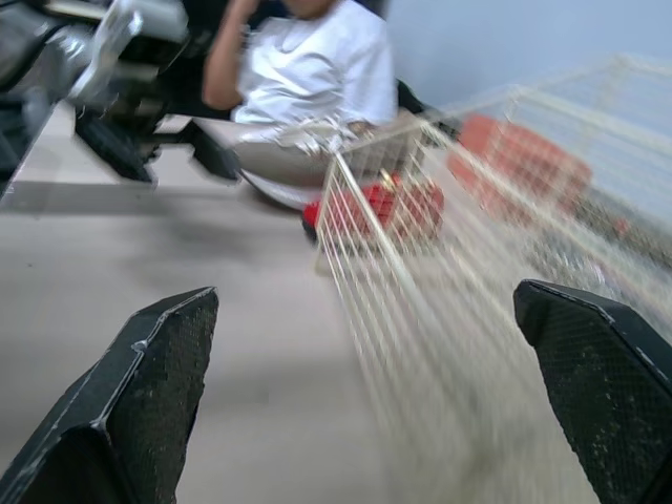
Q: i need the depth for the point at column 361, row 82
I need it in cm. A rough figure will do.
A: 91 cm.
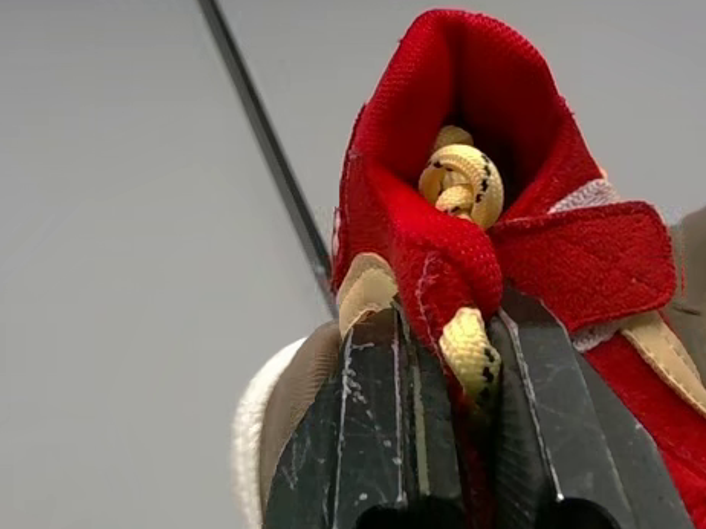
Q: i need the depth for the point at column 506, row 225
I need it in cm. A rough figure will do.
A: 10 cm.
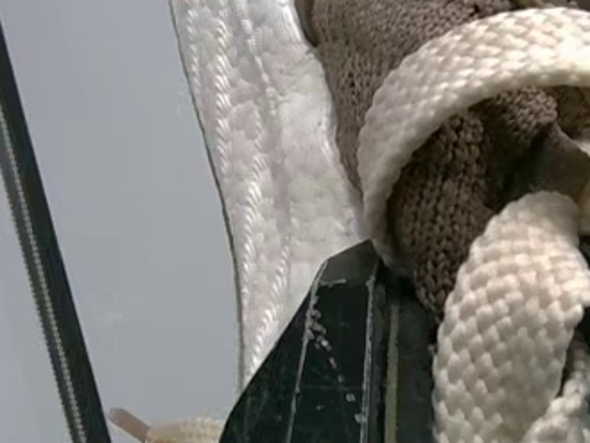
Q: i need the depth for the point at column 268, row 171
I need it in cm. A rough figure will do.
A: 12 cm.
